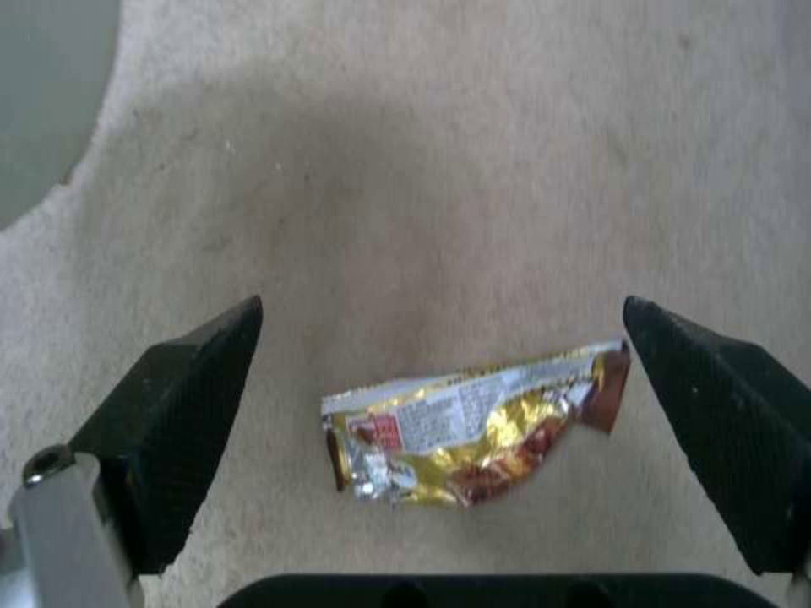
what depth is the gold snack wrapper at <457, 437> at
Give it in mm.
About 280 mm
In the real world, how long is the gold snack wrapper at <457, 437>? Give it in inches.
About 7.7 in
